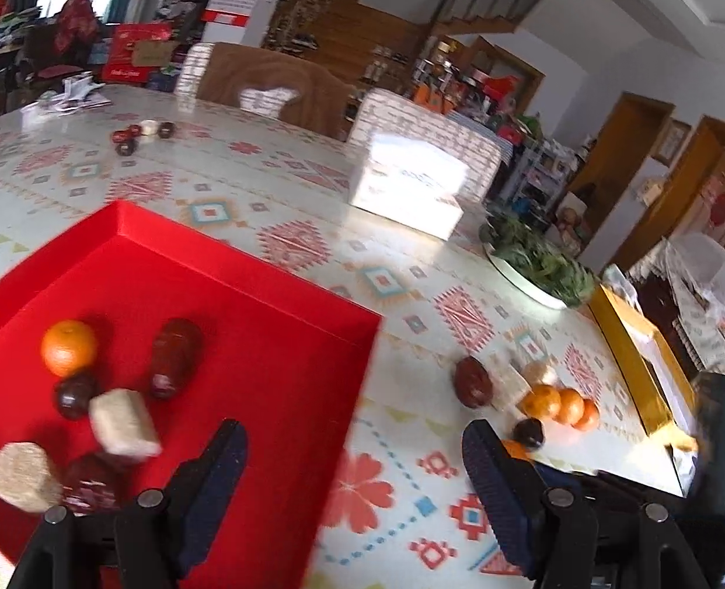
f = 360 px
dist the spot at pixel column 463, row 485 to the spot at pixel column 339, row 282 (centimetres) = 19.7
the spot at pixel column 185, row 204 depth (from camera) (centimetres) = 32.4
sensor-to-spot at pixel column 307, row 372 distance (centimetres) = 22.7
closer: the spot at pixel column 463, row 485 or the spot at pixel column 511, row 441 = spot at pixel column 463, row 485
depth reading for the spot at pixel column 139, row 511 (centimetres) = 5.8
camera depth of the spot at pixel column 564, row 134 (centimetres) = 380.5
